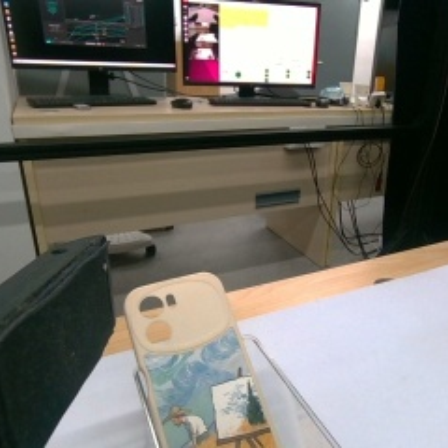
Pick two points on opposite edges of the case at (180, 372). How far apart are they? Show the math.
True size ≈ 8.5 cm
Opposite edges: (136, 384), (248, 354)
Apparent size = √((248 − 136)² + (384 − 354)²) = 116 px
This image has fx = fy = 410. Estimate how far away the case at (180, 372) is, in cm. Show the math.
Distance from the camera = focal length × true size / apparent size = 410 × 8.5 / 116 = 30.0 cm
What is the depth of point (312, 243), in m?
2.008
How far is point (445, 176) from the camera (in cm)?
157.9
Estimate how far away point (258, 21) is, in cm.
172.9
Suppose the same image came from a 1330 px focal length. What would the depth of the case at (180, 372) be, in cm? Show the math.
Distance from the camera = focal length × true size / apparent size = 1330 × 8.5 / 116 = 97.5 cm
